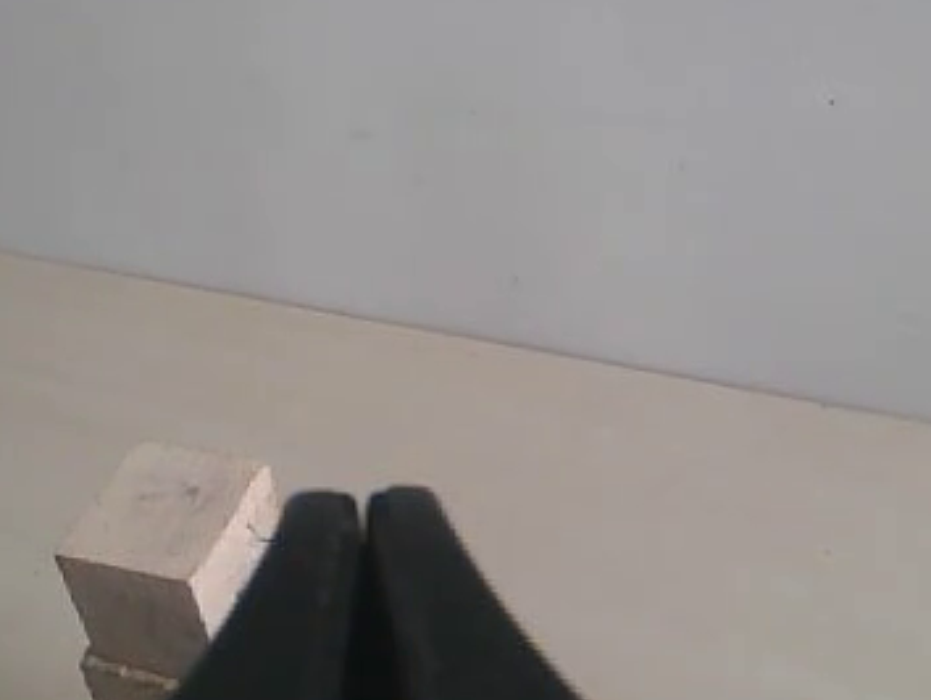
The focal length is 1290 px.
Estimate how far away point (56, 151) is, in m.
0.823
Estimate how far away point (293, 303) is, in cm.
79.9
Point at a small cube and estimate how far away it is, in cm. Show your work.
Pixel: (159, 559)
Edges: (98, 657), (220, 453)
Apparent size = √((220 - 98)² + (657 - 453)²) = 238 px
Actual size ≈ 5.9 cm
Depth = focal length × actual size / apparent size = 1290 × 5.9 / 238 = 32.0 cm
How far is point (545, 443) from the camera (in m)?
0.659
